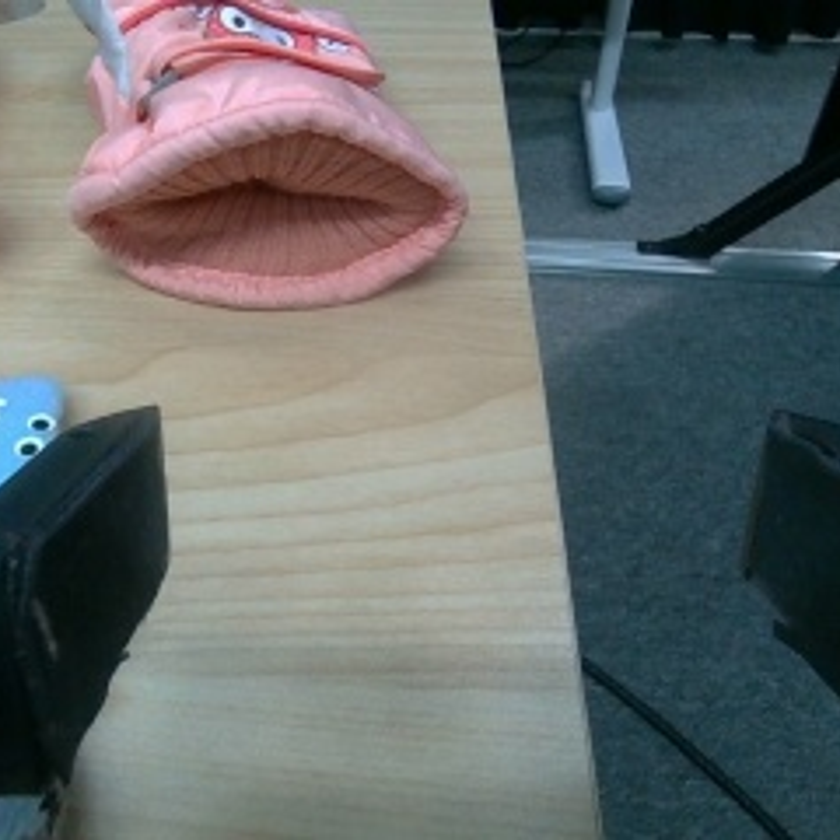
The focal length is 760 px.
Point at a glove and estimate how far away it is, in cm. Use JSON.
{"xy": [271, 201], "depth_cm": 19.6}
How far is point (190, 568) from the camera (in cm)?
14.5
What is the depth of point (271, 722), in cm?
12.4
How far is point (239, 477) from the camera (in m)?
0.161
